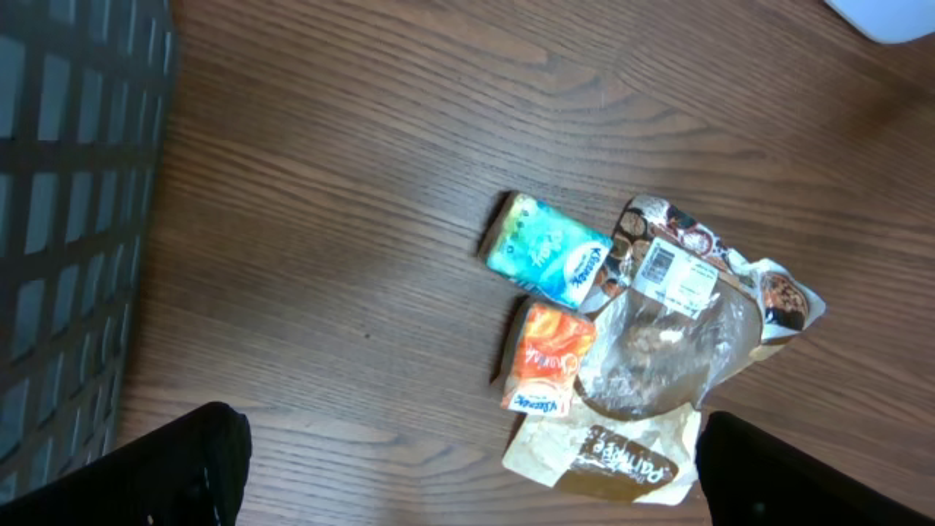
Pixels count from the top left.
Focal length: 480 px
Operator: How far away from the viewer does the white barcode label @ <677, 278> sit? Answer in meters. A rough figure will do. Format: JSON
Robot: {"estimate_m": 0.33}
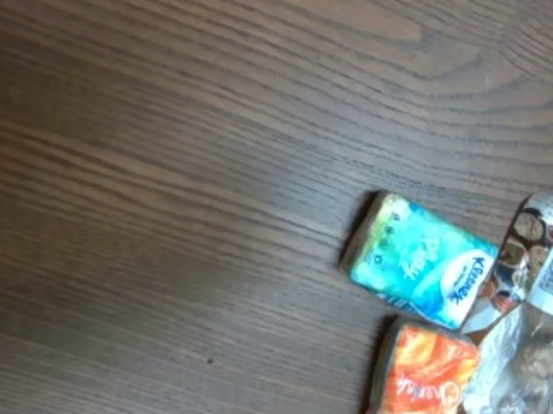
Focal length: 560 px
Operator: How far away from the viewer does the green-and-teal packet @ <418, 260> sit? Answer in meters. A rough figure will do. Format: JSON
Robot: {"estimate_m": 0.31}
